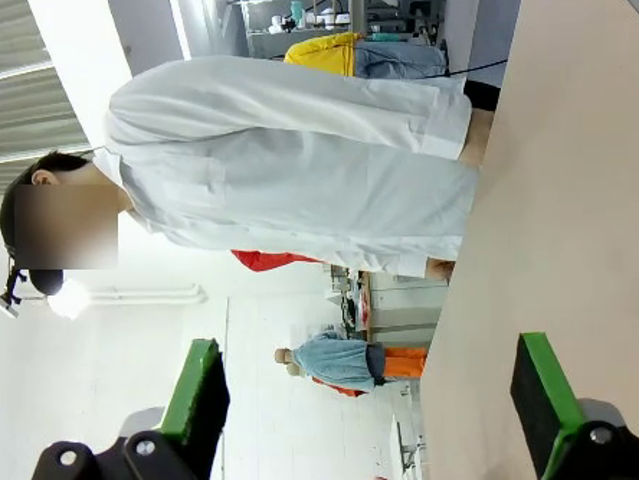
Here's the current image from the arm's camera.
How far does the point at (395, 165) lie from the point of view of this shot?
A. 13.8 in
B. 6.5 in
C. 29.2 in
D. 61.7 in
C. 29.2 in
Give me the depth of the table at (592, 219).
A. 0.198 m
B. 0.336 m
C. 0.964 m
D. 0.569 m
B. 0.336 m
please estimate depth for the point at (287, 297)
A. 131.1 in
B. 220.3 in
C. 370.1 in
B. 220.3 in
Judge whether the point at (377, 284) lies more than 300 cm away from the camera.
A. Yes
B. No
A. Yes
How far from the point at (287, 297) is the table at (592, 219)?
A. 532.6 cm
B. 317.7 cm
A. 532.6 cm
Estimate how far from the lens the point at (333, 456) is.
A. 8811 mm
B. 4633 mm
B. 4633 mm
